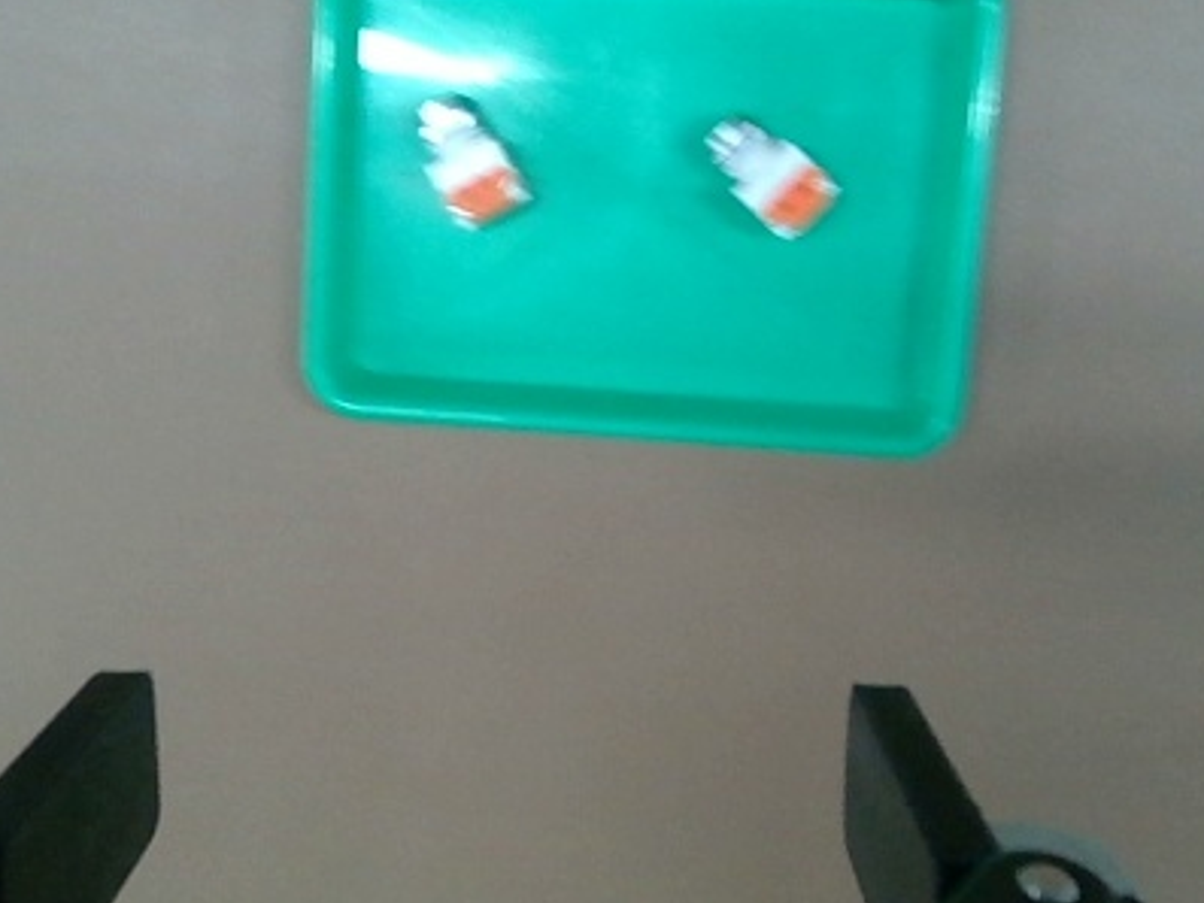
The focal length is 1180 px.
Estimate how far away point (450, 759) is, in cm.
66.1
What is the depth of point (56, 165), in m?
0.623
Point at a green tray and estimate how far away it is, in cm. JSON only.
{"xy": [632, 310], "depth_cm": 62.2}
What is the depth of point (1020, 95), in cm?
59.8
